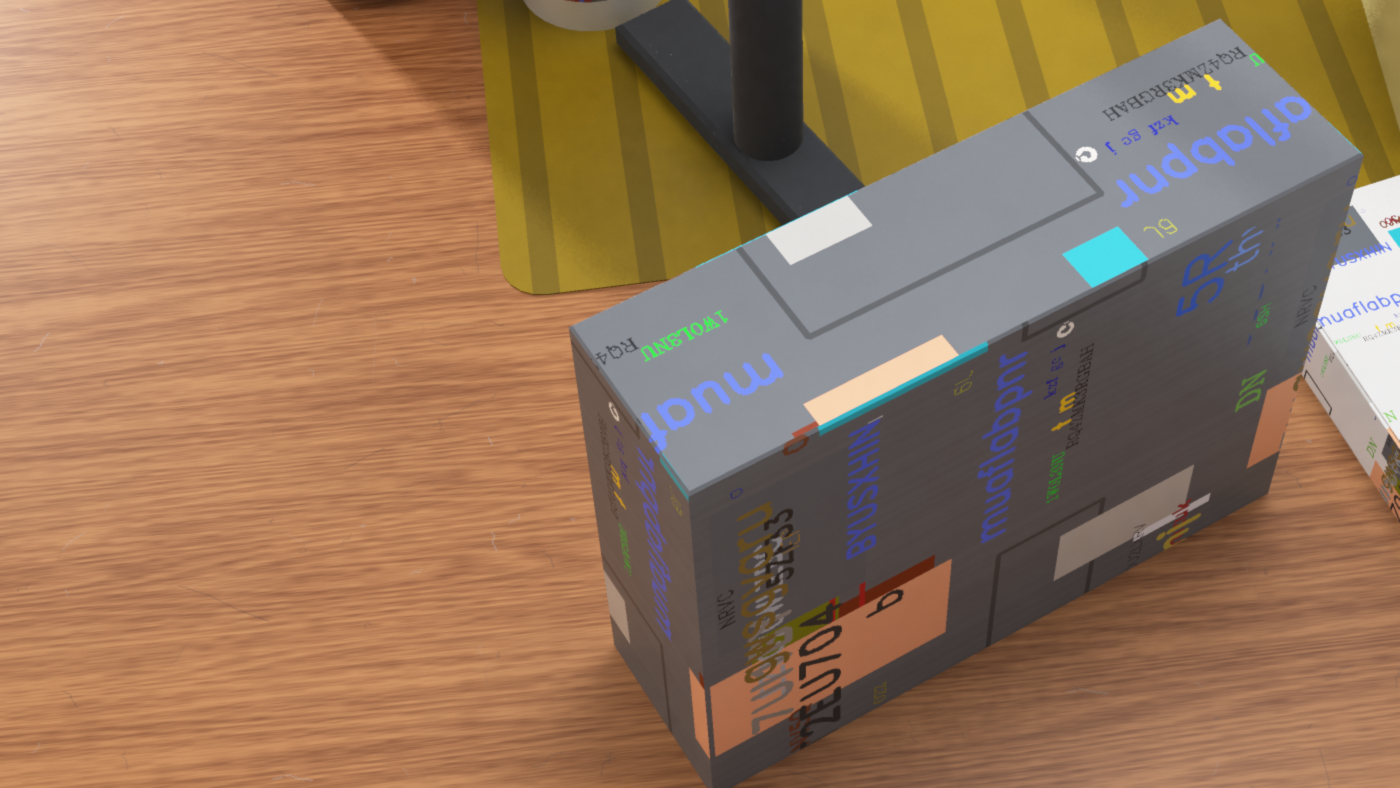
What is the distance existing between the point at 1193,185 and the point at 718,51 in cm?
28.1

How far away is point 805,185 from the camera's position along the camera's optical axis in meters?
0.79

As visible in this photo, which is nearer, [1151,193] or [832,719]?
[1151,193]

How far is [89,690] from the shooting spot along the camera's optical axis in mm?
696

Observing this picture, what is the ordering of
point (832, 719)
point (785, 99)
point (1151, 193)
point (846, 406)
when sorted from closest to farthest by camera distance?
point (846, 406) → point (1151, 193) → point (832, 719) → point (785, 99)

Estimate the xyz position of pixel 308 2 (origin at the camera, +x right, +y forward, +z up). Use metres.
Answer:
(-0.151, 0.874, 0.151)

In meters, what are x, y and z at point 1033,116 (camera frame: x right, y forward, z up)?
(0.089, 0.605, 0.074)

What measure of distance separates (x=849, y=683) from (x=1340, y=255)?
0.743 ft

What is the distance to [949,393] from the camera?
0.57 m

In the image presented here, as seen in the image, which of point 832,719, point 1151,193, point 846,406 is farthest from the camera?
point 832,719

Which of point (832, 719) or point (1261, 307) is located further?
point (832, 719)

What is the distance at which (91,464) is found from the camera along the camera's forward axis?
74.7 cm

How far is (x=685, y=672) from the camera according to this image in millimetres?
624

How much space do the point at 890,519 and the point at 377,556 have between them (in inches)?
7.73

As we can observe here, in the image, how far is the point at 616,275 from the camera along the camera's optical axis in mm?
785

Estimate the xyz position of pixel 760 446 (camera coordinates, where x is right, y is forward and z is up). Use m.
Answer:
(0.015, 0.545, -0.013)

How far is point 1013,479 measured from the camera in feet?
2.04

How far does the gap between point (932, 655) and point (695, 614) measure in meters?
0.12

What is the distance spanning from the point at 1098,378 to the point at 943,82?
25.5cm

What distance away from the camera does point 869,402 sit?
21.72 inches

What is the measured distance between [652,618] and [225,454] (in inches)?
7.44

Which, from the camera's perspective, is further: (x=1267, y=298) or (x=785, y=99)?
(x=785, y=99)

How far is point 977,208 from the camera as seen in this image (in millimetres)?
587
